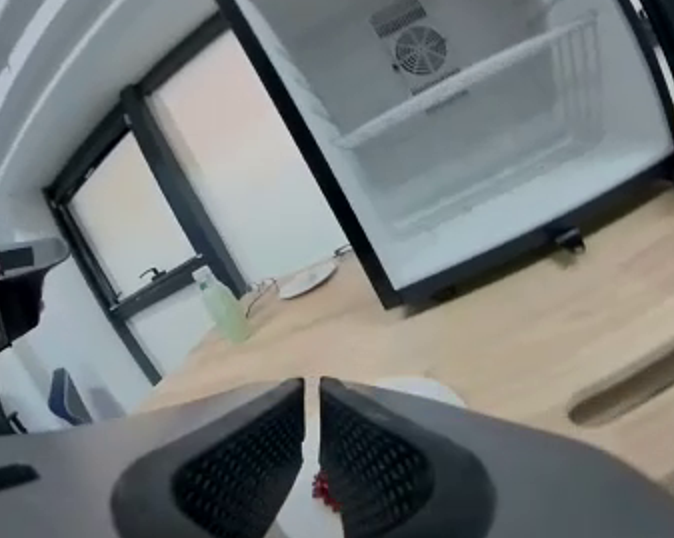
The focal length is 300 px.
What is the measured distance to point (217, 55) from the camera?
0.978 meters

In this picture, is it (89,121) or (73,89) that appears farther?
(89,121)

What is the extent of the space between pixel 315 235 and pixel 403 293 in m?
0.882

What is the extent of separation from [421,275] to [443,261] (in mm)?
29

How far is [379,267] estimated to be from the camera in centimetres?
33.5

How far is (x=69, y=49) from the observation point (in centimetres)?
73.9

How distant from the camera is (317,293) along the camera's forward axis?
2.048 ft

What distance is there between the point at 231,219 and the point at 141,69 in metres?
0.772

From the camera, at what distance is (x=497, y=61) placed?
0.869 ft

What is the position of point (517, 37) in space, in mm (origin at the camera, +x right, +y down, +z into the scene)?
(301, -362, 368)

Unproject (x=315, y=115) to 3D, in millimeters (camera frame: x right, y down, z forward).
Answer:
(-22, -166, 299)

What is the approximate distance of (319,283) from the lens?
26.03 inches

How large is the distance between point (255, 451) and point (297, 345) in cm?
37.8

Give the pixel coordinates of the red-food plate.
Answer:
(309, 505)

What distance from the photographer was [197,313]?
140.8 cm

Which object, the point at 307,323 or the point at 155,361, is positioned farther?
the point at 155,361

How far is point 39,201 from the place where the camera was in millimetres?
1235

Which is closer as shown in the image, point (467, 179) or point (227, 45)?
point (467, 179)
